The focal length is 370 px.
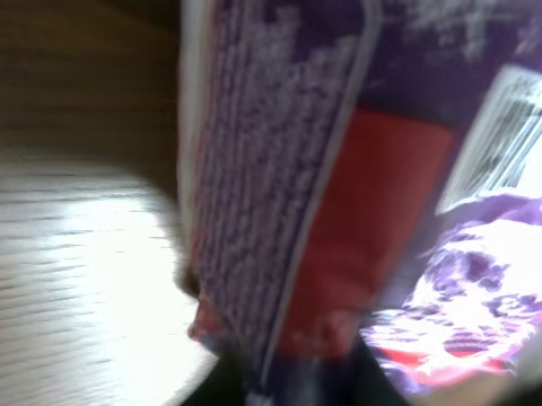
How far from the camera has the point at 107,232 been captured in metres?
0.101

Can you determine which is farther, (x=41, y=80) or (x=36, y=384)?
(x=36, y=384)

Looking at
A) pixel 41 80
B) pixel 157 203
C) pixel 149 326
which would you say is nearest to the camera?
pixel 41 80

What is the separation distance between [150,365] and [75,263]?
56 millimetres

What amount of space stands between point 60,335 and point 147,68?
0.271 ft

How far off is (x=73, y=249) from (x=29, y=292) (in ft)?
0.055

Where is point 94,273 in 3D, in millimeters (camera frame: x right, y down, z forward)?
(-49, 20, 106)

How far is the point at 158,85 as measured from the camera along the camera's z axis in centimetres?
8.7

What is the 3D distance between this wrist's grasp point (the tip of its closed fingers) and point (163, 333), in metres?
0.056

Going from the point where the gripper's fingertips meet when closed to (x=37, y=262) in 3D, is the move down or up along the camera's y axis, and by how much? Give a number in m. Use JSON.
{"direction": "up", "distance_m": 0.019}

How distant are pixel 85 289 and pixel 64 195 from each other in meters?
0.031

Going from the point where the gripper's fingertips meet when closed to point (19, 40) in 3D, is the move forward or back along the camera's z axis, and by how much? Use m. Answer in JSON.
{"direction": "back", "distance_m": 0.023}

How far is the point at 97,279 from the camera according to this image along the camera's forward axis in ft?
0.352

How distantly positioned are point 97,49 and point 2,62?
0.017 meters

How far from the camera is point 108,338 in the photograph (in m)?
0.121

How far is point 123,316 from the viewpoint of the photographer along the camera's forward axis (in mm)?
118

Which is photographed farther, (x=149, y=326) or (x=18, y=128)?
(x=149, y=326)

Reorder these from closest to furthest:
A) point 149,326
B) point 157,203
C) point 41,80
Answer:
point 41,80
point 157,203
point 149,326

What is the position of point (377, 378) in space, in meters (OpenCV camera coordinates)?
(0.018, 0.030, 0.061)

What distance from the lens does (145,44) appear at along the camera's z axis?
82mm

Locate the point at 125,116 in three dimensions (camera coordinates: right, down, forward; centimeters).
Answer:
(-3.4, -2.0, 8.8)

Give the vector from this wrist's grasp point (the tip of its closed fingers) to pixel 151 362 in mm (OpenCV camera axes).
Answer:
(-48, 24, 40)

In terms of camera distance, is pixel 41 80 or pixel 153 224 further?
pixel 153 224

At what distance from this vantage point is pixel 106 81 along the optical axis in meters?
0.082

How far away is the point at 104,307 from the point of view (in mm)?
113

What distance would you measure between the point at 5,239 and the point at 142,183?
3.4 cm

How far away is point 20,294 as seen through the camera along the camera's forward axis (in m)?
0.100
